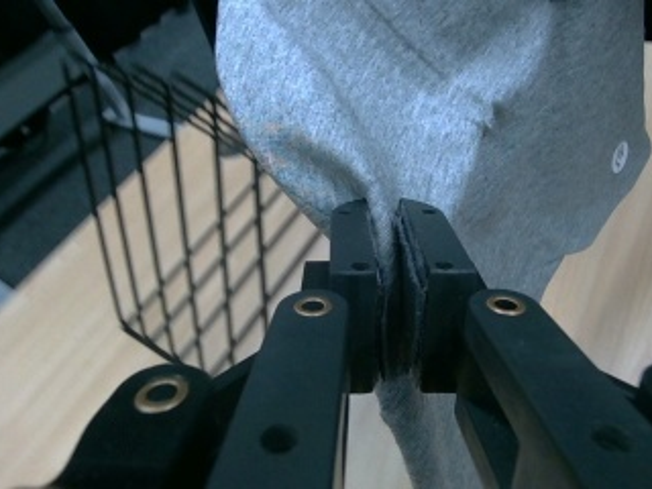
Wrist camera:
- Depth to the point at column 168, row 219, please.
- 42.7 cm, roughly.
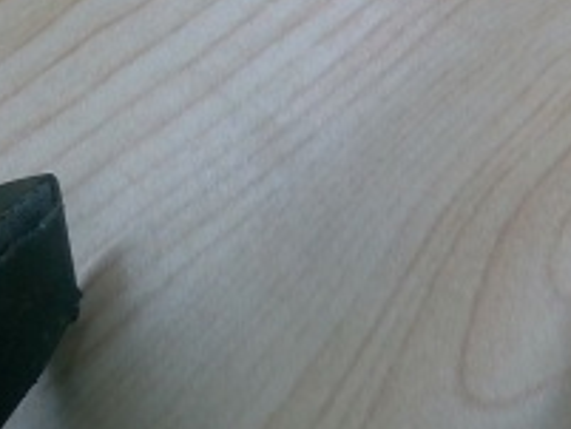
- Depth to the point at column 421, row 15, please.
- 11.7 cm, roughly.
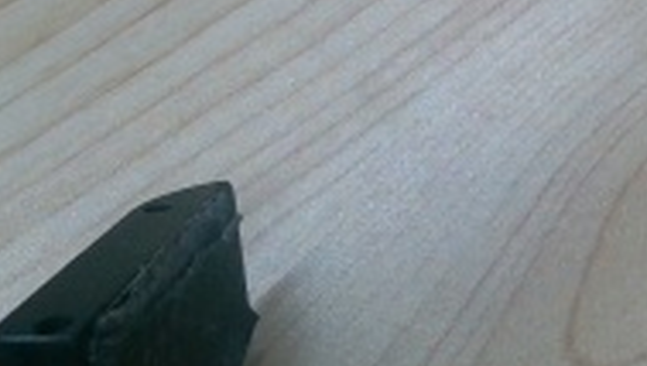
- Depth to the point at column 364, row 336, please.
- 10.4 cm, roughly.
